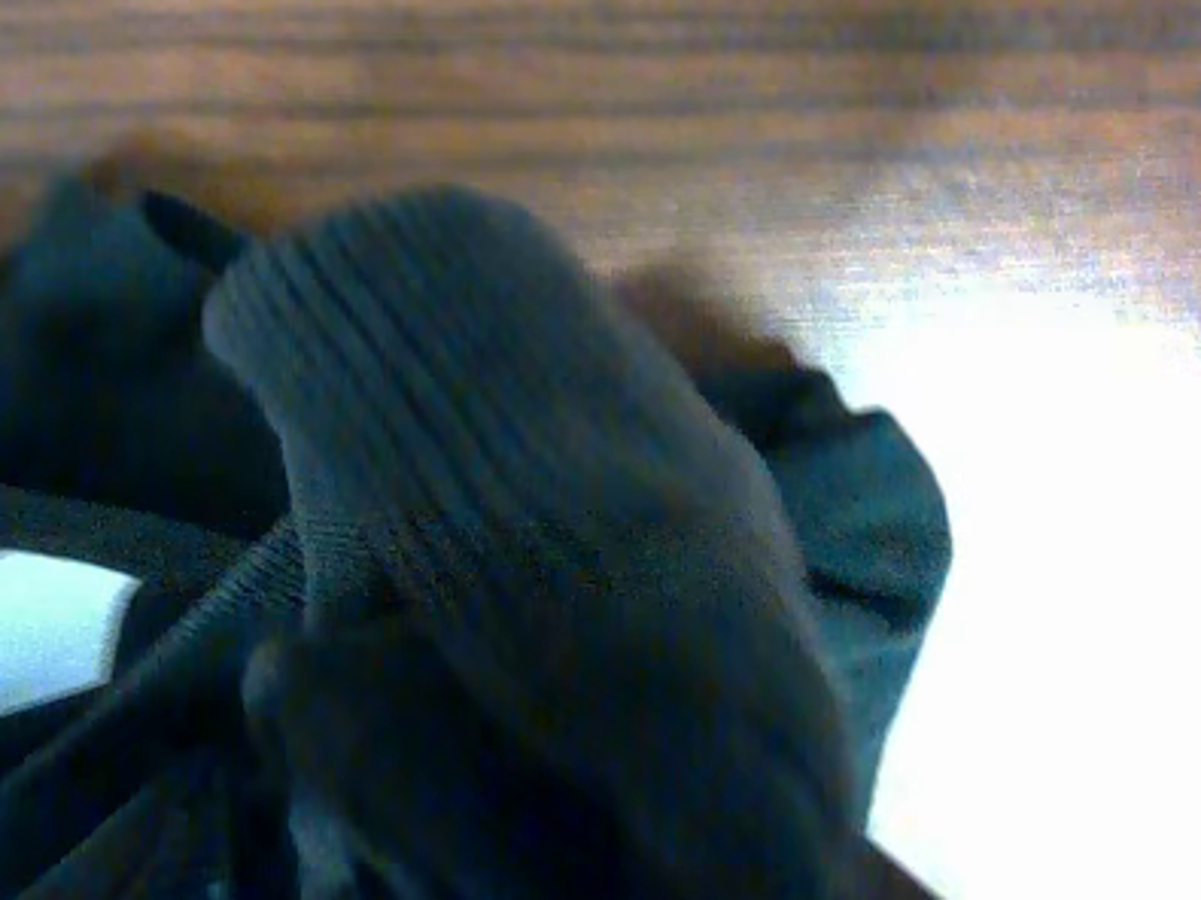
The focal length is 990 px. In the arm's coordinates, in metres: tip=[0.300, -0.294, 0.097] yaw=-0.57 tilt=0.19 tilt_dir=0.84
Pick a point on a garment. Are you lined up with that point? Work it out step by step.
Garment: pixel (451, 700)
Spot straight below the gripper: (475, 789)
Gap right in the picture: about -0.002 m
Gap up in the picture: about 0.016 m
Picture right, in the arm's axes = (cos(yaw), sin(yaw)) = (cos(-0.57), sin(-0.57)) = (0.842, -0.540)
Picture up, in the arm's axes = (-sin(yaw), cos(yaw)) = (0.540, 0.842)
Move = gap right * picture right + gap up * picture up = -0.002 * (0.842, -0.540) + 0.016 * (0.540, 0.842) = (0.007, 0.015) m
Target = tip + move = (0.300, -0.294) + (0.007, 0.015) = (0.307, -0.279) m
Distance to move = sqrt(0.007^2 + 0.015^2) = 0.017 m
Lined up (within 0.02 m)? 0.017 < 0.02, so yes
